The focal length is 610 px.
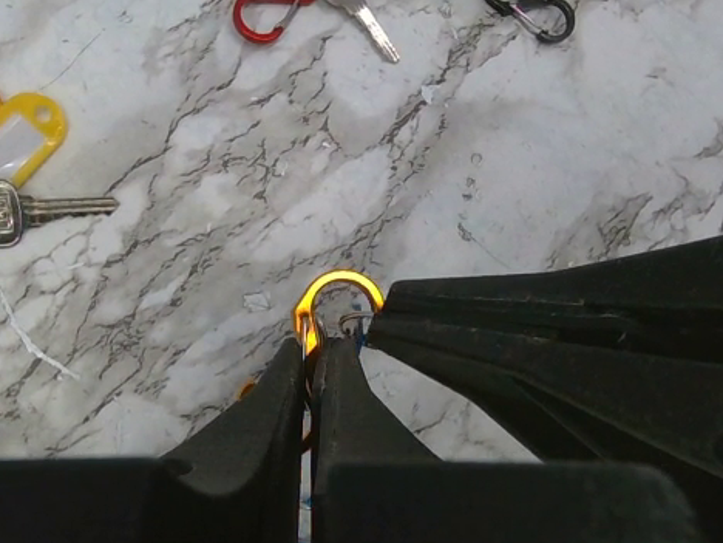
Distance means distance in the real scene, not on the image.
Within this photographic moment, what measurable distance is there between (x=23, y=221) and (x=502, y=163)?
0.672 feet

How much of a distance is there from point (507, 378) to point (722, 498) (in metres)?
0.04

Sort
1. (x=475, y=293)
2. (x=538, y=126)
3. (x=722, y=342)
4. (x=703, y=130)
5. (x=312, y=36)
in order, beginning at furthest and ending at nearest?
(x=703, y=130) → (x=538, y=126) → (x=312, y=36) → (x=475, y=293) → (x=722, y=342)

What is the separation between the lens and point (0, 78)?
220mm

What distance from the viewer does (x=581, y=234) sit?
29.9cm

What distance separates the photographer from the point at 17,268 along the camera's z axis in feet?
0.71

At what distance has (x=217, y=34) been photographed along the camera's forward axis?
0.815 ft

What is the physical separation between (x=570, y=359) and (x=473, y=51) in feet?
0.72

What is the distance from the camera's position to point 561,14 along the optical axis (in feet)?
1.01

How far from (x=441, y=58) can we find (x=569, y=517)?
0.904ft

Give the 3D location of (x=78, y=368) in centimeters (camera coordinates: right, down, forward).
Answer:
(-10.4, 3.6, 21.9)

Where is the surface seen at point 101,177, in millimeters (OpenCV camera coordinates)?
(-99, -36, 228)

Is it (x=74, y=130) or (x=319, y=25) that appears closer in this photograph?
(x=74, y=130)

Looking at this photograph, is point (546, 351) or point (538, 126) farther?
point (538, 126)

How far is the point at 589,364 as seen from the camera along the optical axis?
101mm

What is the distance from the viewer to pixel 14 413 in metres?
0.21

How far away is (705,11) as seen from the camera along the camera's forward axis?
0.34 metres

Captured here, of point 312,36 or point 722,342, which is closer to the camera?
point 722,342

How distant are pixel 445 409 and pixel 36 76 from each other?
0.21m

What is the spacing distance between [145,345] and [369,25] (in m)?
0.17

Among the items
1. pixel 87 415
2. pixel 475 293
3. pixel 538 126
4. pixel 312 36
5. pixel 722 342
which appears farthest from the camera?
pixel 538 126

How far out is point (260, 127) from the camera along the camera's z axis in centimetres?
25.1

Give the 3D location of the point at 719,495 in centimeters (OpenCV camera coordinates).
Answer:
(6.0, 3.8, 10.3)
